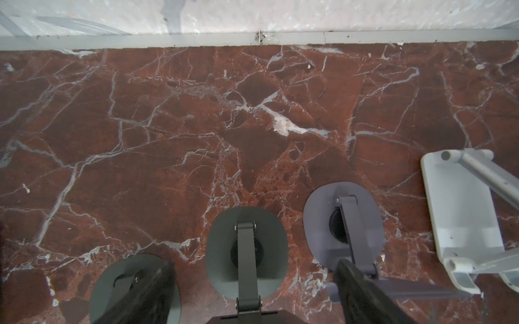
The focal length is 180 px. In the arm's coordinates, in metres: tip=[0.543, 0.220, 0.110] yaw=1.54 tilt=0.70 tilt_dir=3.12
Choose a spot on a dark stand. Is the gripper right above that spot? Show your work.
Dark stand: at (246, 250)
Where the gripper would land: (252, 243)
Gap right in the picture ≈ -0.005 m
Gap up in the picture ≈ -0.004 m
Picture right, in the arm's axes = (cos(yaw), sin(yaw)) = (cos(1.54), sin(1.54)) = (0.031, 1.000)
Picture up, in the arm's axes = (-sin(yaw), cos(yaw)) = (-1.000, 0.031)
Move = gap right × picture right + gap up × picture up = -0.005 × (0.031, 1.000) + (-0.004) × (-1.000, 0.031) = (0.004, -0.005) m
New position = tip + move = (0.543, 0.220) + (0.004, -0.005) = (0.547, 0.215) m
Length of the move = √(0.004² + (-0.005)²) = 0.006 m
Lined up (within 0.02 m)? 0.006 < 0.02, so yes
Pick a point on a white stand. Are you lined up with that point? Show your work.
White stand: at (463, 221)
Where the gripper would land: (252, 243)
Gap right in the picture ≈ 0.215 m
Gap up in the picture ≈ 0.015 m
Picture right, in the arm's axes = (cos(yaw), sin(yaw)) = (cos(1.54), sin(1.54)) = (0.031, 1.000)
Picture up, in the arm's axes = (-sin(yaw), cos(yaw)) = (-1.000, 0.031)
Move = gap right × picture right + gap up × picture up = 0.215 × (0.031, 1.000) + 0.015 × (-1.000, 0.031) = (-0.008, 0.215) m
New position = tip + move = (0.543, 0.220) + (-0.008, 0.215) = (0.535, 0.435) m
Length of the move = √((-0.008)² + 0.215²) = 0.215 m
Lined up (within 0.02 m)? 0.215 ≥ 0.02, so no
